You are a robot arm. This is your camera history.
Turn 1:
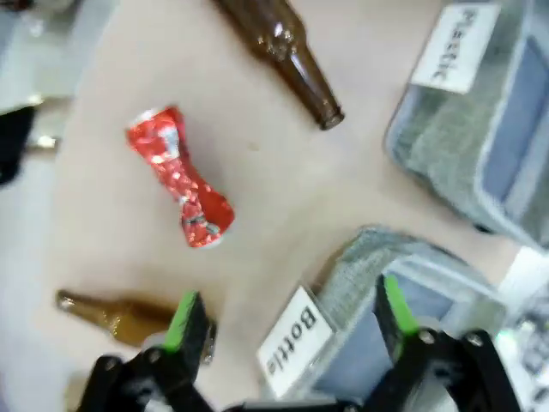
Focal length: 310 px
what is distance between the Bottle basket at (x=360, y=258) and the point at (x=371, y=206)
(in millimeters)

Approx. 60 mm

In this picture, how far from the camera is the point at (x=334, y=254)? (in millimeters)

Approx. 328 mm

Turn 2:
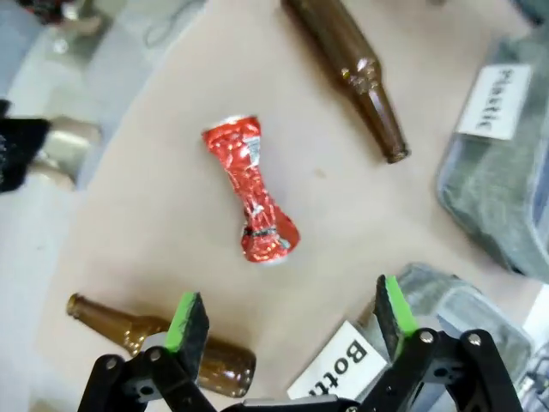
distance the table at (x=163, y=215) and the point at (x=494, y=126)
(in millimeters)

Approx. 348 mm

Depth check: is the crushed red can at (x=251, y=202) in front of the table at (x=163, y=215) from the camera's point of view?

Yes

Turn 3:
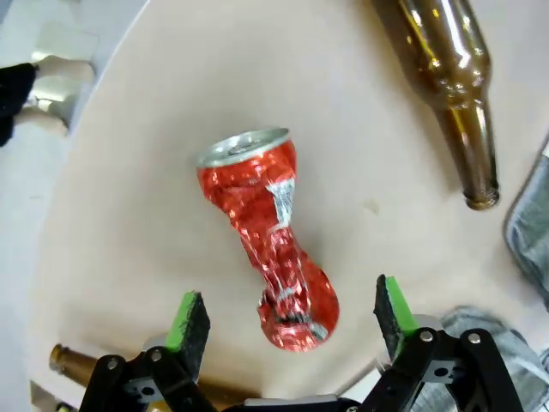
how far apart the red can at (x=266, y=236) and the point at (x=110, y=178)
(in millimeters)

Approx. 108 mm

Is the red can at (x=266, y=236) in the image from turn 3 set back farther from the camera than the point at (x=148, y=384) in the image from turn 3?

Yes

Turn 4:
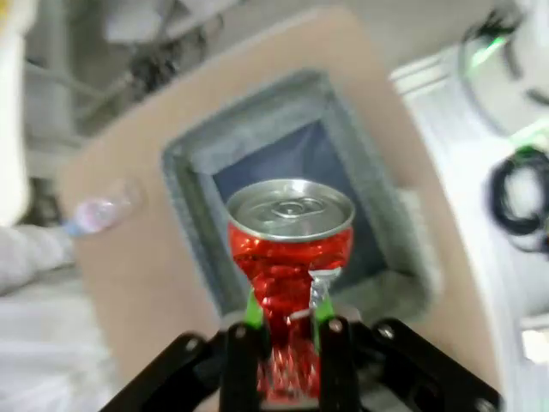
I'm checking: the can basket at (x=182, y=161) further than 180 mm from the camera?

Yes

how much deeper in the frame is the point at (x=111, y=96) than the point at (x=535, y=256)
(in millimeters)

Approx. 1035 mm

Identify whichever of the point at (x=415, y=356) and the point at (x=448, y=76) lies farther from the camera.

The point at (x=448, y=76)

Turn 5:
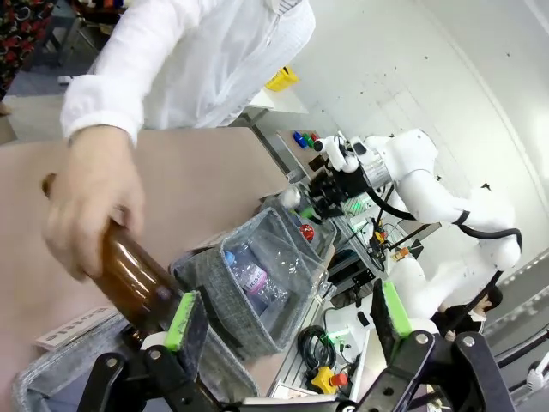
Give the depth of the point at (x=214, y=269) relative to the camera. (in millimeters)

Approx. 471 mm

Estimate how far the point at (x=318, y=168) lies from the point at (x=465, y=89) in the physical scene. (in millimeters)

Approx. 2068 mm

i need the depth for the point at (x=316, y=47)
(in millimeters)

Approx. 3175 mm

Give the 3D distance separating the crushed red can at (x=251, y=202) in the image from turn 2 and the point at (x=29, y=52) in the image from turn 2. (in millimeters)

Approx. 1504 mm

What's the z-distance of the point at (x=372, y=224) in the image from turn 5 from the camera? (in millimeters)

Approx. 2050 mm

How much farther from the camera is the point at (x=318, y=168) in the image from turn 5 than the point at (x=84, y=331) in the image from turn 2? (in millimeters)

1794 mm

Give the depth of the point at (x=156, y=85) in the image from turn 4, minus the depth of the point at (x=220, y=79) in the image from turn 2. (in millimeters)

1081 mm

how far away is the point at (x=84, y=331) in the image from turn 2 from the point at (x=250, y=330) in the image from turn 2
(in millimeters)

Approx. 189 mm

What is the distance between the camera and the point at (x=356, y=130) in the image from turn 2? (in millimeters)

Approx. 295 mm

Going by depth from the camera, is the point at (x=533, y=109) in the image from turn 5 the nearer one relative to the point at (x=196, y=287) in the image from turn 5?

No

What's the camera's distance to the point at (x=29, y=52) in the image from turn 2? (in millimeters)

Approx. 966 mm

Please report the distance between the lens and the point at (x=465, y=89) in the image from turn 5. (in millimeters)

Approx. 2677 mm

